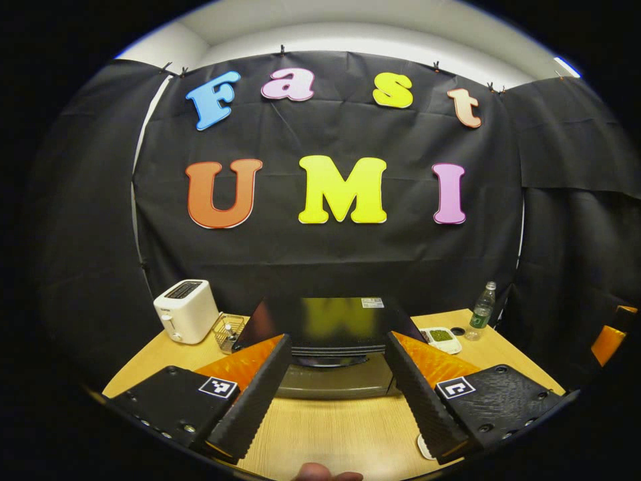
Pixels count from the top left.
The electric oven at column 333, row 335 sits 31 centimeters from the camera.
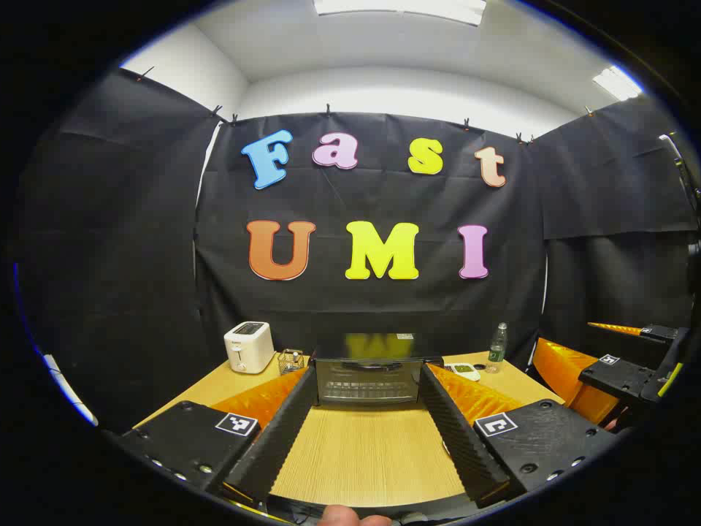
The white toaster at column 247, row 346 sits 63 centimeters from the camera.
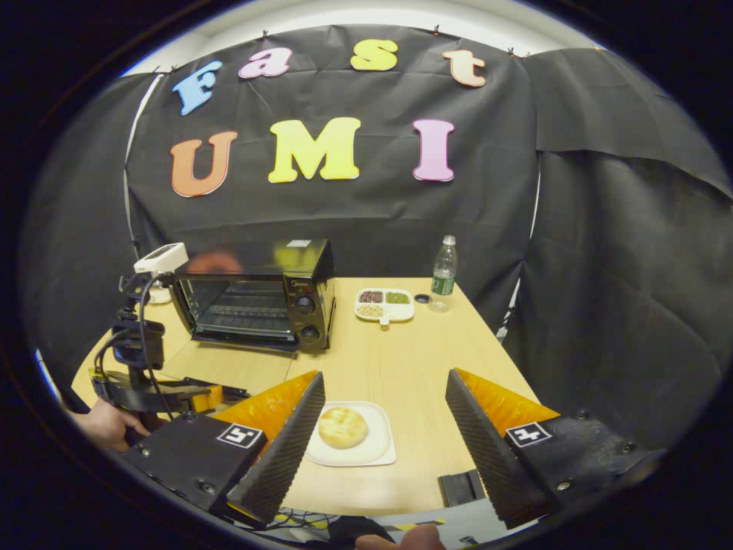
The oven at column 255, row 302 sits 55 centimeters from the camera.
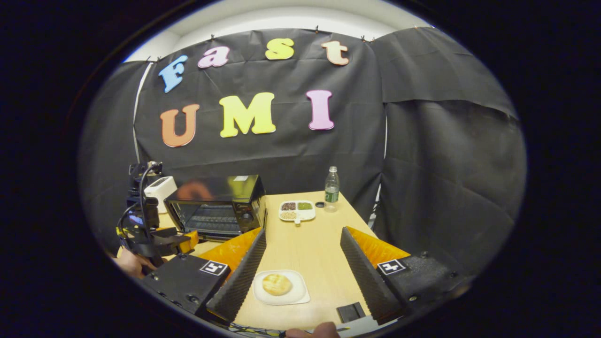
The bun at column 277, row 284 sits 27 centimeters from the camera.
